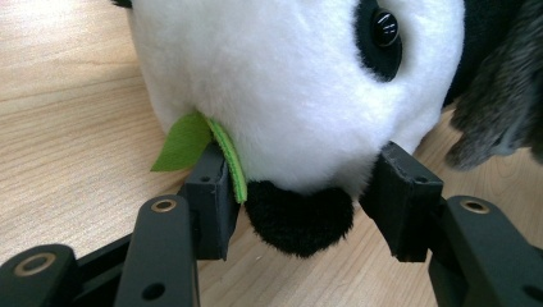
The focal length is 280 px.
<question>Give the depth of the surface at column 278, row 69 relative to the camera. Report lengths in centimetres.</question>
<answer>7.9 cm</answer>
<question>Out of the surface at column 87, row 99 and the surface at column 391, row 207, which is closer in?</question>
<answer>the surface at column 391, row 207</answer>
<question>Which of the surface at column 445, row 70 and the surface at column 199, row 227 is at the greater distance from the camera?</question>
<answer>the surface at column 445, row 70</answer>
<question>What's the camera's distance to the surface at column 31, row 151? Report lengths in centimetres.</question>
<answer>10.9 cm</answer>
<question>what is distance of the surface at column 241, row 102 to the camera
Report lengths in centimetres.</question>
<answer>8.4 cm</answer>
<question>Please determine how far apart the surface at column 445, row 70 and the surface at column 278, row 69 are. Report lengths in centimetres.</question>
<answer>6.1 cm</answer>
